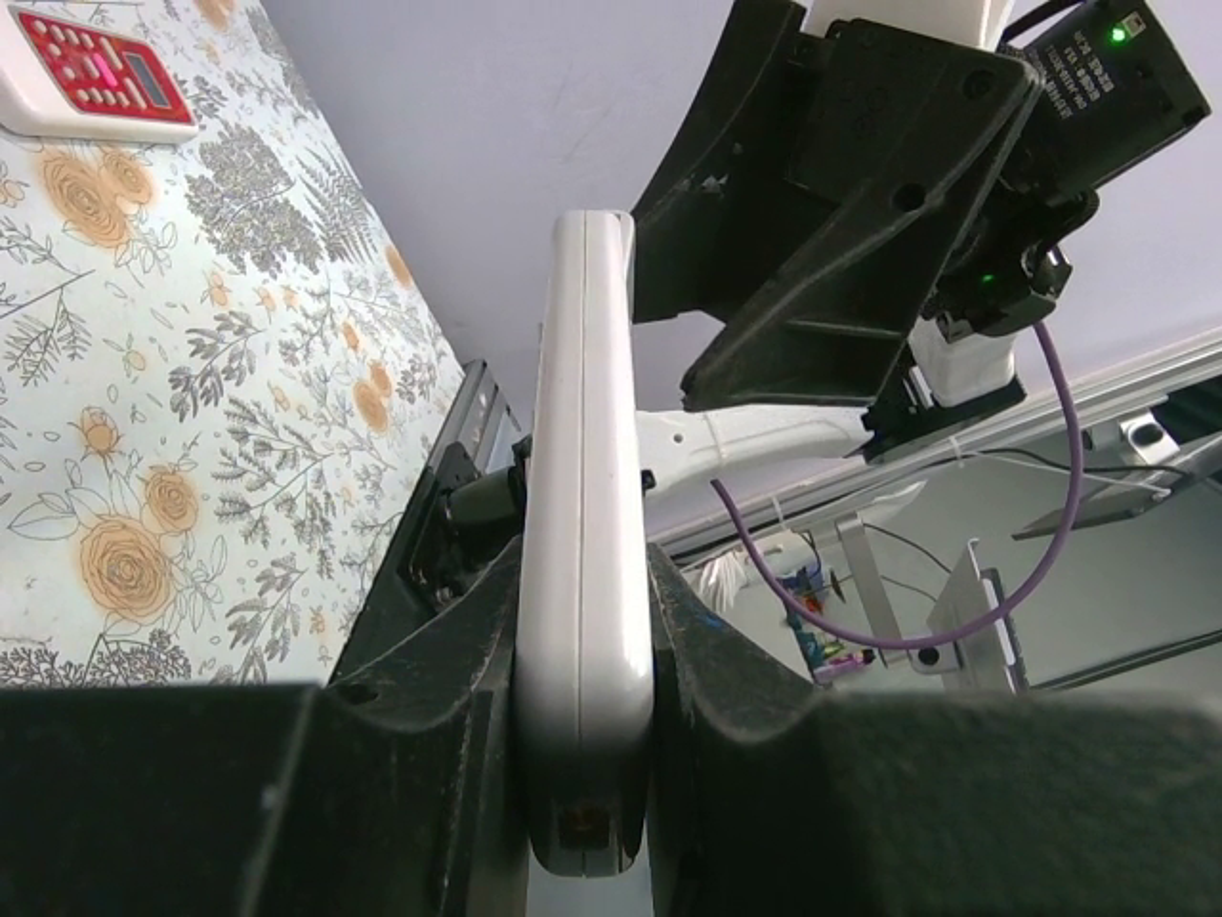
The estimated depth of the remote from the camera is 9 cm.
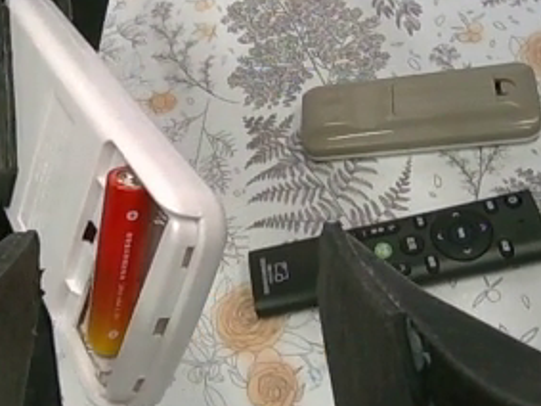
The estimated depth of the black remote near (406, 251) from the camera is 38 cm.
